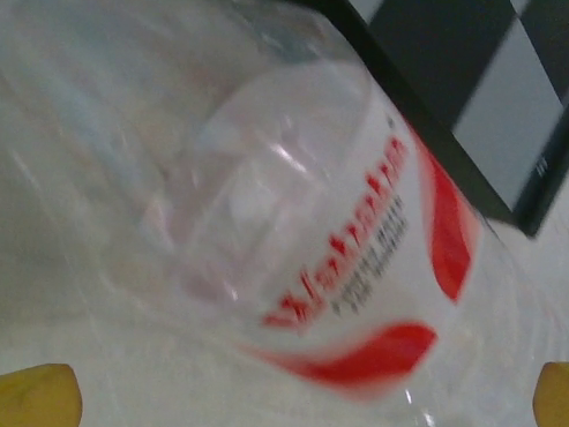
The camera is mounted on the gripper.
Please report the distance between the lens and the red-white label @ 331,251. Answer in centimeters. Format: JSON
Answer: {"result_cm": 7.2}
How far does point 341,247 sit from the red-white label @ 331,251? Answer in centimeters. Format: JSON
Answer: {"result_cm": 0.2}
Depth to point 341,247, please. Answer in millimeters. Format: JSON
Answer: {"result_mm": 73}
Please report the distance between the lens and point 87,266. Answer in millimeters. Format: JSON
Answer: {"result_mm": 113}
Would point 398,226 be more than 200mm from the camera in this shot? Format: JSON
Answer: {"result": false}
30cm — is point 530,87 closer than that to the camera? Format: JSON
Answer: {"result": true}
